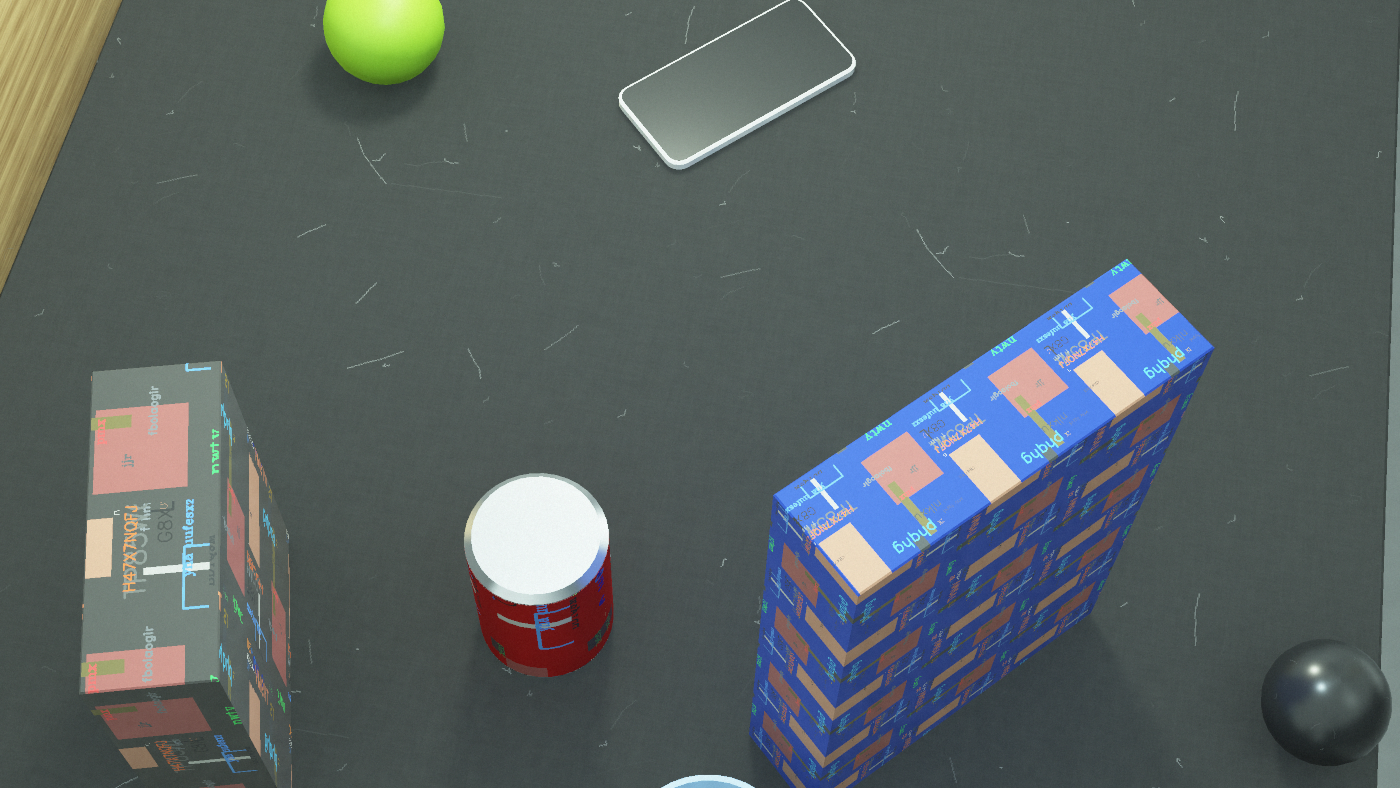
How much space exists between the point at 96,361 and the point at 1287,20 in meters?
0.790

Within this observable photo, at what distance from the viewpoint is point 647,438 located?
1.195 meters

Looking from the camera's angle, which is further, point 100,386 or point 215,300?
point 215,300

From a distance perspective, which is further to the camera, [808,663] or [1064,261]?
[1064,261]

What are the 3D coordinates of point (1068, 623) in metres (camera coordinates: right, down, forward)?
(0.203, 0.126, 1.129)

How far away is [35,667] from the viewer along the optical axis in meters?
1.123

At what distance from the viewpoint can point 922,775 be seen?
1.100 meters

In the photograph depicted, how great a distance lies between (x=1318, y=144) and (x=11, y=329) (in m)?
0.817

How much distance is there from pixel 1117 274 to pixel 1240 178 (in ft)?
1.398

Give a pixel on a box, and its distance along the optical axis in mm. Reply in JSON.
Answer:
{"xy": [964, 530], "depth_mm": 853}

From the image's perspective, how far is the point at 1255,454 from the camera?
1.196 metres

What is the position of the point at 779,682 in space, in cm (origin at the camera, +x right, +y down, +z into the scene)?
(3.9, 14.1, 99.9)

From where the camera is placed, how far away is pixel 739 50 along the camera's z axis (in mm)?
1322

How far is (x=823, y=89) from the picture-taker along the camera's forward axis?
51.73 inches

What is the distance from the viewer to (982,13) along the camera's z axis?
4.428 feet

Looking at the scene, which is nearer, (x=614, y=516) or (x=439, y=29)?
(x=614, y=516)

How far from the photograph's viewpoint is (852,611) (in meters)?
0.843

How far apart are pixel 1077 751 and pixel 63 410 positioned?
61.2cm
